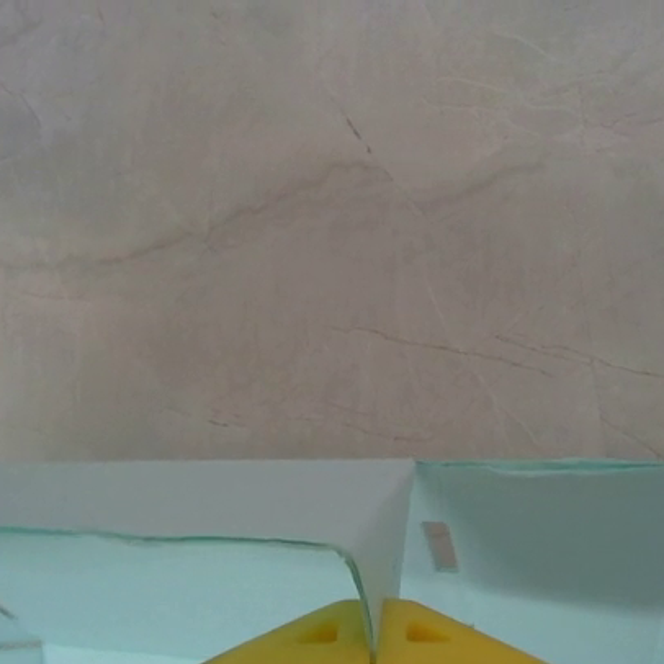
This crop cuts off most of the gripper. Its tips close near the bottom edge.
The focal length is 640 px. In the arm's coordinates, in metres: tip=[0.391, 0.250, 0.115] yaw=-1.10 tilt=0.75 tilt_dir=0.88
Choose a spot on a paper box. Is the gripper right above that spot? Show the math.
Paper box: at (36, 592)
Where the gripper would land: (486, 587)
Offset right in the image ~ -0.119 m
Offset up in the image ~ -0.001 m
Image right, in the arm's axes = (cos(yaw), sin(yaw)) = (cos(-1.10), sin(-1.10)) = (0.454, -0.891)
Image up, in the arm's axes = (-sin(yaw), cos(yaw)) = (0.891, 0.454)
Move = offset right * image right + offset up * image up = -0.119 * (0.454, -0.891) + (-0.001) * (0.891, 0.454) = (-0.055, 0.106) m
Goal = tip + move = (0.391, 0.250) + (-0.055, 0.106) = (0.336, 0.356) m
Distance to move = sqrt((-0.055)**2 + 0.106**2) = 0.119 m
Lined up (within 0.02 m)? 0.119 >= 0.02, so no
